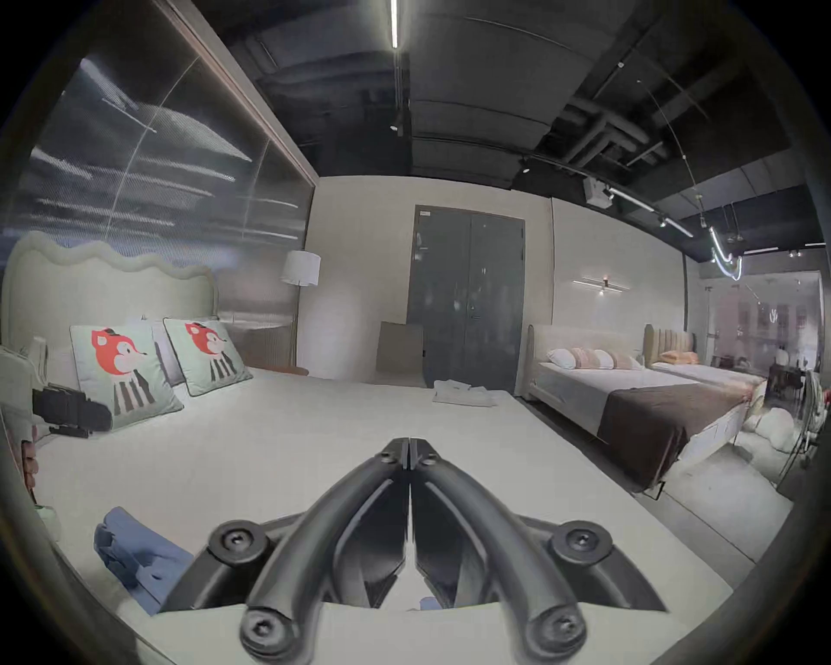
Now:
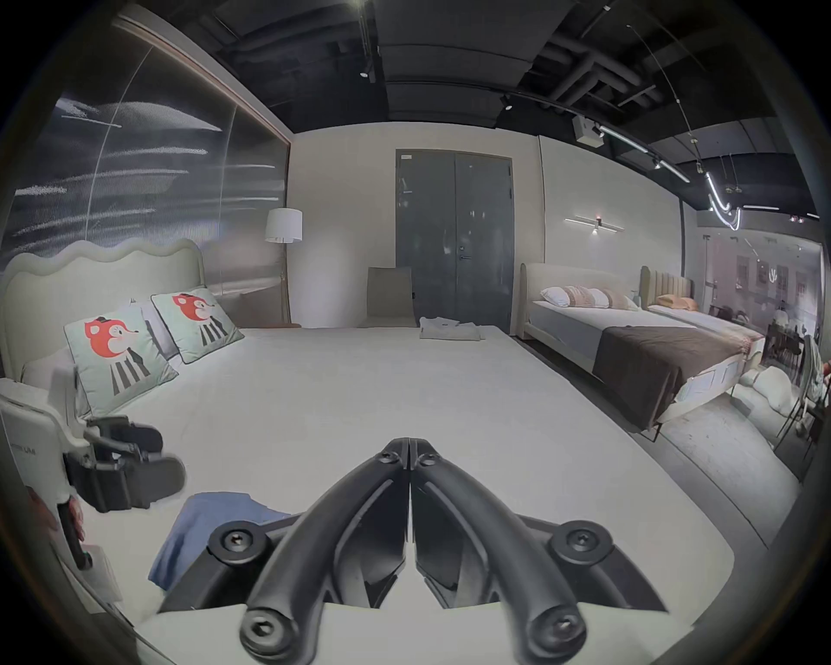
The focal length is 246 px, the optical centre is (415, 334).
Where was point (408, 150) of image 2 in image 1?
[427, 207]
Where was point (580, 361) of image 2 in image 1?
[585, 423]
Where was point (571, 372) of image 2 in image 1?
[576, 435]
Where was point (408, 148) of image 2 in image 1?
[427, 205]
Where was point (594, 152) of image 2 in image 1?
[602, 213]
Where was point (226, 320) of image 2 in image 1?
[236, 357]
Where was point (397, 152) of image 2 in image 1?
[416, 207]
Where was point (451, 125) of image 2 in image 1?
[469, 184]
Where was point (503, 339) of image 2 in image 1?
[512, 404]
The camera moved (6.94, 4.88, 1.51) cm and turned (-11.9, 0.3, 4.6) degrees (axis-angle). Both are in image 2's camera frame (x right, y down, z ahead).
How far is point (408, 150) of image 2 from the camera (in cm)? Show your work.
Match in image 1: (427, 207)
Lens distortion: too large to triangulate
Depth by eye ≈ 243.8 cm
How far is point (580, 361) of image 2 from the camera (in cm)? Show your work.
Match in image 1: (585, 423)
Lens distortion: too large to triangulate
Depth by eye ≈ 171.2 cm
